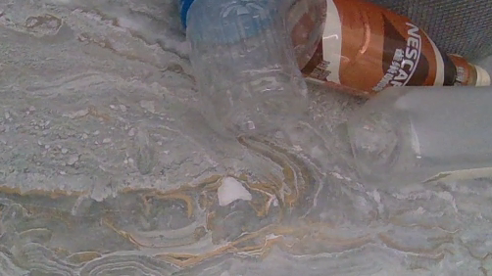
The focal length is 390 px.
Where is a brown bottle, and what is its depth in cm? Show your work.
Pixel: (372, 47)
Opposite edges: (373, 92), (399, 15)
Apparent size = √((399 - 373)² + (92 - 15)²) = 81 px
Actual size ≈ 5.0 cm
Depth = focal length · actual size / apparent size = 390 · 5.0 / 81 = 24.1 cm
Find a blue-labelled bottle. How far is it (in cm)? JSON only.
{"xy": [230, 22], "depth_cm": 21.3}
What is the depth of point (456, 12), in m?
0.263
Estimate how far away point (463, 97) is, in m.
0.240
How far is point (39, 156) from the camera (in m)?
0.218
